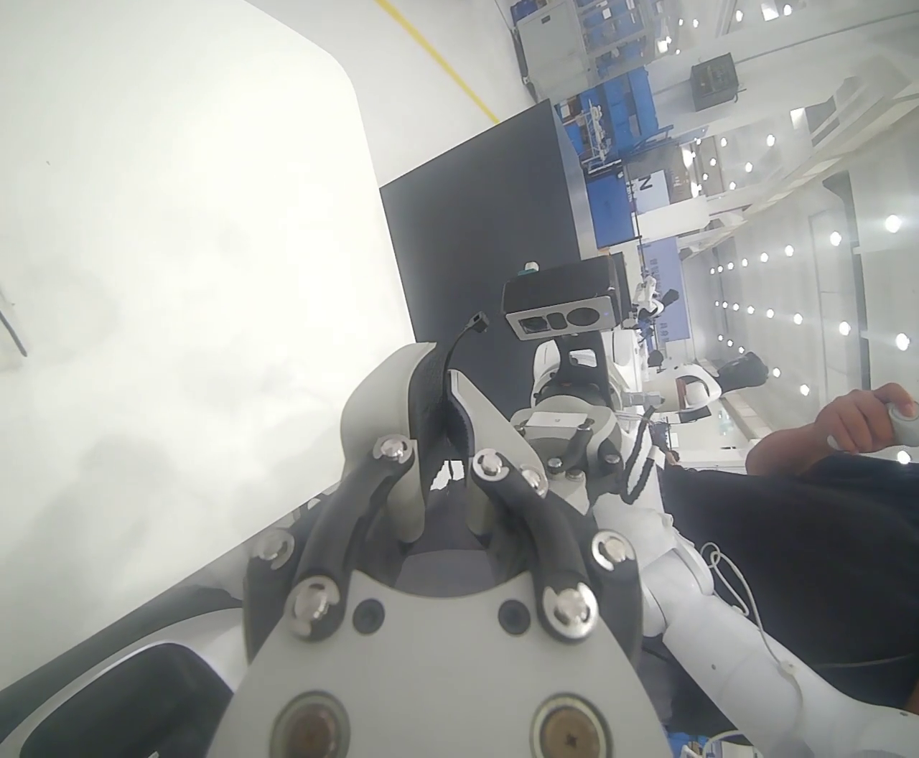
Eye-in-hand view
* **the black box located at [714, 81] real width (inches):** 20.9
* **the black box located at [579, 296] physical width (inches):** 1.6
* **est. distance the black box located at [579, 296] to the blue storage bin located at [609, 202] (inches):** 260.1
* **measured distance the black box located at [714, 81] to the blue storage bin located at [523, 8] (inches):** 103.9
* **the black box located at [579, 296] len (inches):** 2.6
